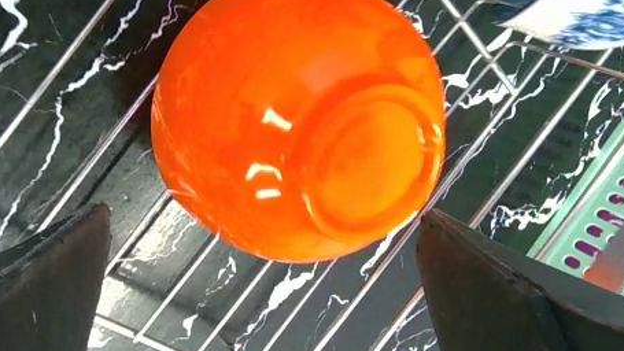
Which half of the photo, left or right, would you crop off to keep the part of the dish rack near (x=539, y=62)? left
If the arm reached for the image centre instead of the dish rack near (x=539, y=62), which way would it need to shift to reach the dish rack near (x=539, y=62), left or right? right
